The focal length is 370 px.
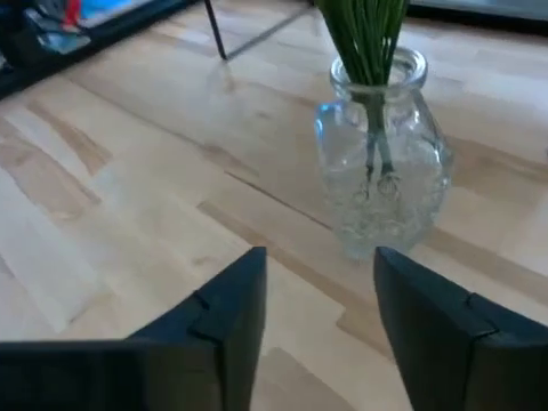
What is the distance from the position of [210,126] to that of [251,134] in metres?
0.052

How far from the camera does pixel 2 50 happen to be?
20.98 inches

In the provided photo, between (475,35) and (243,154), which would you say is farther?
(475,35)

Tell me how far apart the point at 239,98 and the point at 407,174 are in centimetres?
28.1

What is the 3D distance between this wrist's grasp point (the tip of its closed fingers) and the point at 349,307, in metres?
0.129

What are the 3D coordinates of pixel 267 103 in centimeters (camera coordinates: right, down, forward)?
(-0.6, -11.2, 40.6)

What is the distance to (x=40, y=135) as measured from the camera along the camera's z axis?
1.475ft

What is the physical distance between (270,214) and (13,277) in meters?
0.206

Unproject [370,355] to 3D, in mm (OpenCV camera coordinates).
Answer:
(54, 84, 204)

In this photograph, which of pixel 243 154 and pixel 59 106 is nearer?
pixel 243 154

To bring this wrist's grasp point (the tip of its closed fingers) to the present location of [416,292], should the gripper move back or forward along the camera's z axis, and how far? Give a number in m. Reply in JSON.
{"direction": "back", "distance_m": 0.032}

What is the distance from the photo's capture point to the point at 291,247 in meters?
0.266

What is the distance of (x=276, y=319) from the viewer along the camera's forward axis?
0.230m

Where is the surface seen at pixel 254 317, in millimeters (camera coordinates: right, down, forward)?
(-4, 25, 84)

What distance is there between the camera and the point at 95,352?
0.117 ft

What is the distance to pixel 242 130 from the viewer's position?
38.0cm

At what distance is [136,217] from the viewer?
31.9 centimetres

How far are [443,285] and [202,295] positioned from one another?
5.0 centimetres

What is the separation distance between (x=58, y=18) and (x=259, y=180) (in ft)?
1.583

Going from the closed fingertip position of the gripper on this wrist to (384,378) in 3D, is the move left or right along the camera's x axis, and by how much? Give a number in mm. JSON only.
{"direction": "right", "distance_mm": 43}

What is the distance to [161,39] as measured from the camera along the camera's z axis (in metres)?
0.595

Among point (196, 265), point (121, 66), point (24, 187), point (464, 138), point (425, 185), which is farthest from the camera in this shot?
point (121, 66)

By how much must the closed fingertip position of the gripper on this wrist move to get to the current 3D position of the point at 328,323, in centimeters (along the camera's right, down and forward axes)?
(1.6, 5.3, 11.3)

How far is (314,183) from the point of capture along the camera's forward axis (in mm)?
307

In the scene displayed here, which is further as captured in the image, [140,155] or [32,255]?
[140,155]

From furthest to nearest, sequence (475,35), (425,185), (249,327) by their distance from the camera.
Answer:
(475,35) → (425,185) → (249,327)

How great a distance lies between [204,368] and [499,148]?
31.8cm
